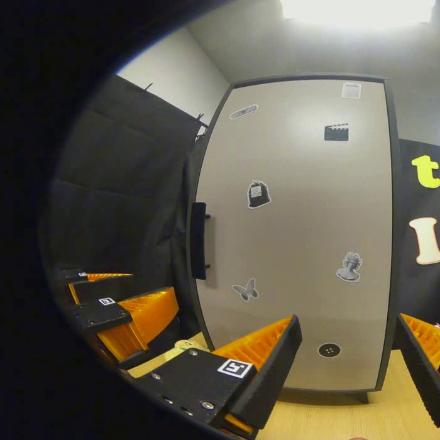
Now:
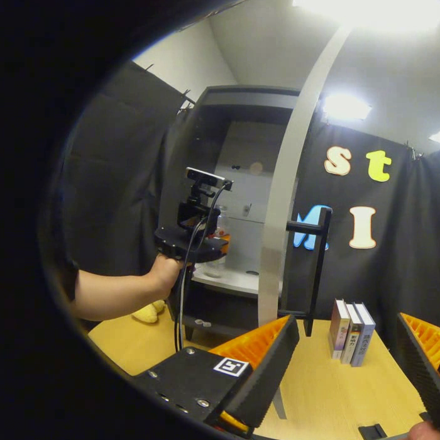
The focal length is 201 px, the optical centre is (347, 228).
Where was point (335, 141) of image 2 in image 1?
hidden
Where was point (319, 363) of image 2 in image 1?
hidden
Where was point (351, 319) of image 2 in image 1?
hidden
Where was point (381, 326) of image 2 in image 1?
out of view
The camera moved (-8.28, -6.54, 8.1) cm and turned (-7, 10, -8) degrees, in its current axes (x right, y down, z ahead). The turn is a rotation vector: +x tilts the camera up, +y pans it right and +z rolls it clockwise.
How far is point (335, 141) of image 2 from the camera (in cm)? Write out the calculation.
Match in image 1: hidden, so can't triangulate
Depth by eye ≈ 126.5 cm
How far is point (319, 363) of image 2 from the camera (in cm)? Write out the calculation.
Match in image 1: hidden, so can't triangulate
Depth by eye ≈ 53.8 cm
